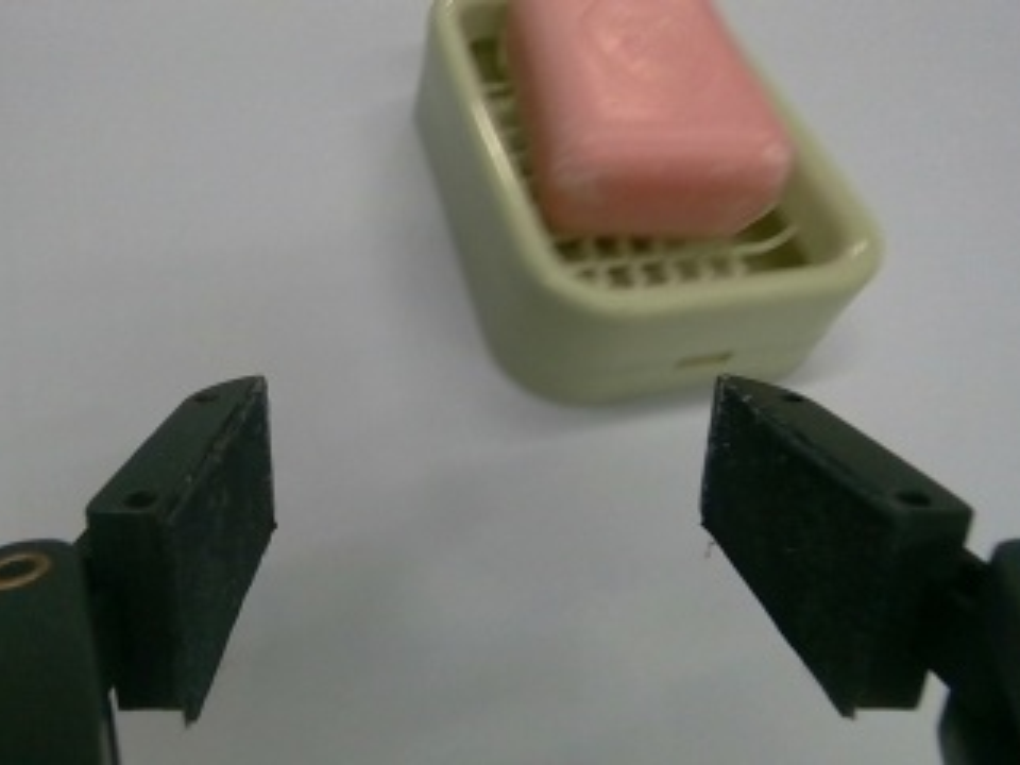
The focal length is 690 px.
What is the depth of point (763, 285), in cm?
14.1
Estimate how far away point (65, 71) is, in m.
0.210
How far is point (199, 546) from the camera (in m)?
0.073
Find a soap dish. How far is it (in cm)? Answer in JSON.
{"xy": [623, 317], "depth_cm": 13.6}
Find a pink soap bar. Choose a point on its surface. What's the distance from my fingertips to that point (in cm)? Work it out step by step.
Where the fingertips would meet: at (476, 428), depth ≈ 11.4 cm
Pink soap bar: at (655, 132), depth ≈ 14.7 cm
Ahead = object depth - fingertip depth = 14.7 - 11.4 = 3.3 cm
Right of the fingertips ≈ 4.1 cm
Down from the fingertips ≈ -6.1 cm
Total distance = √(ahead² + right² + down²) = √(3.3² + 4.1² + (-6.1)²) = 8.1 cm
